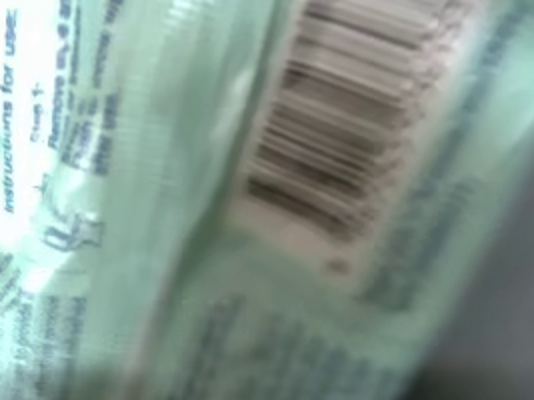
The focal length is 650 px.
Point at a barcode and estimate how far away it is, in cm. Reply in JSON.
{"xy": [389, 7], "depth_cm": 6.8}
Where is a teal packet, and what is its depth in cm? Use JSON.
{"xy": [259, 93], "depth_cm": 7.3}
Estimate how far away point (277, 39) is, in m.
0.072
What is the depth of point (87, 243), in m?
0.081
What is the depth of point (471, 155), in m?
0.072
